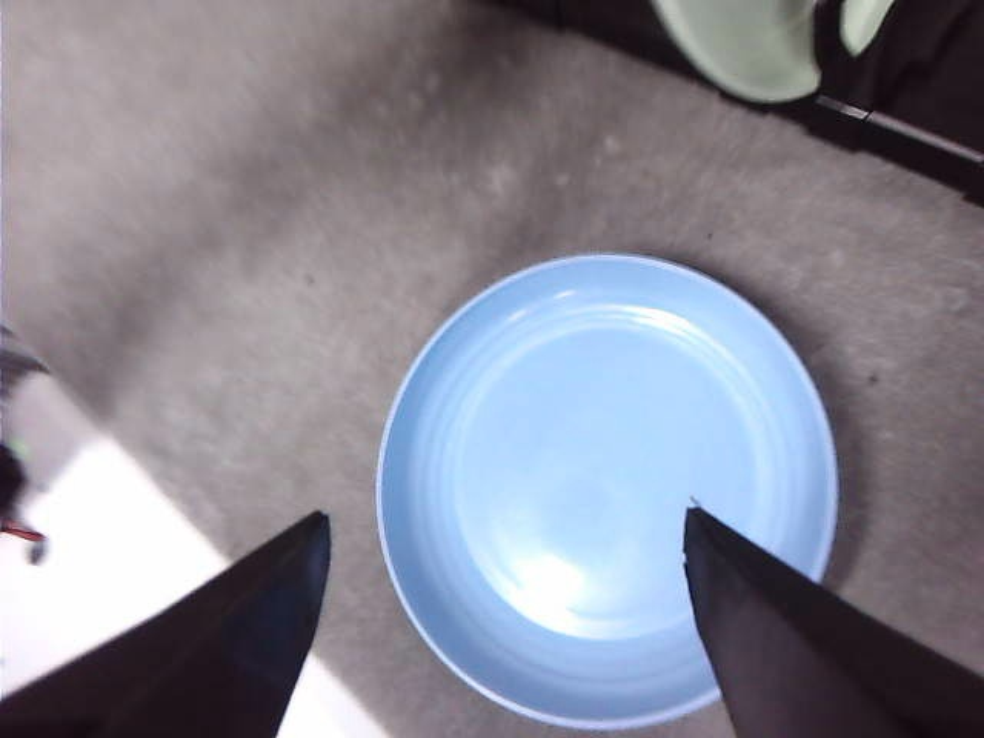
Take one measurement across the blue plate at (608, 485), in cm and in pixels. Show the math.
True size ≈ 19.8 cm
Opposite edges: (446, 665), (755, 309)
Size in pixels = √((755 − 446)² + (665 − 309)²) = 471 px
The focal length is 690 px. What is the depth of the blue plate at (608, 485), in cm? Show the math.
Distance = focal length × true size ÷ size in pixels = 690 × 19.8 ÷ 471 = 29.0 cm
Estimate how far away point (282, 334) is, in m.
0.410
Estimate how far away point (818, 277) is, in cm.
30.6
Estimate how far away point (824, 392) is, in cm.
29.4
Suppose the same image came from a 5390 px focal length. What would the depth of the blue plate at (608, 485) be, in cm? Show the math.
Distance = focal length × true size ÷ size in pixels = 5390 × 19.8 ÷ 471 = 226.6 cm
